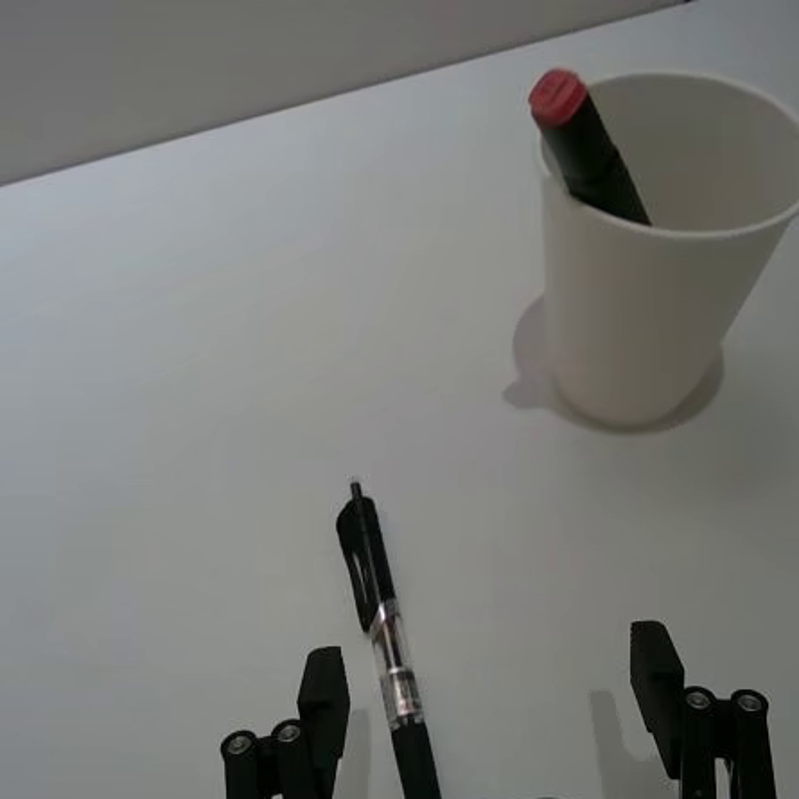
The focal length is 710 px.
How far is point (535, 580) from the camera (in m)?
0.30
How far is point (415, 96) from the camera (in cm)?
45.2
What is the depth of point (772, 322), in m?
0.38
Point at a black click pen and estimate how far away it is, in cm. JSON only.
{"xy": [376, 620], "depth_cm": 28.7}
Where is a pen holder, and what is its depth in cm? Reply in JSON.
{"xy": [667, 270], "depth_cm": 23.7}
